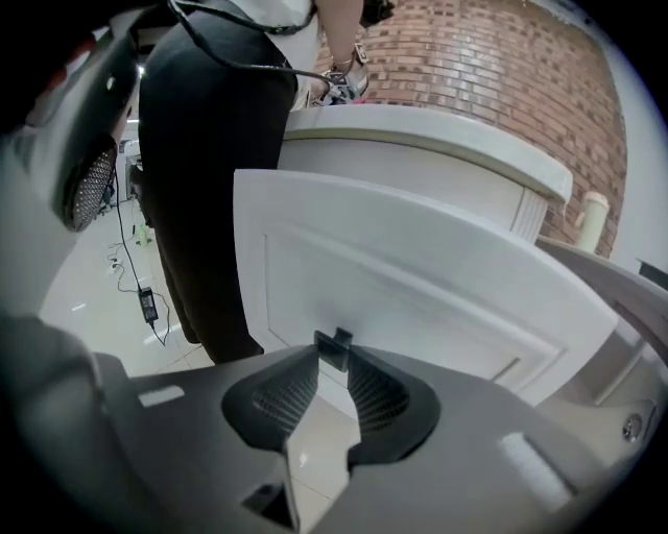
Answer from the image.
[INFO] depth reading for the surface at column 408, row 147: 19.9 cm.
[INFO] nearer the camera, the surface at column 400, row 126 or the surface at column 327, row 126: The surface at column 400, row 126.
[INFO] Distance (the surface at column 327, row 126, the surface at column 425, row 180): 19.1 cm.
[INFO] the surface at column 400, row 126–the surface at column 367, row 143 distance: 6.8 cm.
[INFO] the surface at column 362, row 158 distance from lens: 24.2 cm.
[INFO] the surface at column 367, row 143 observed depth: 22.7 cm.
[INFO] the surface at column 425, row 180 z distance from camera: 20.7 cm.
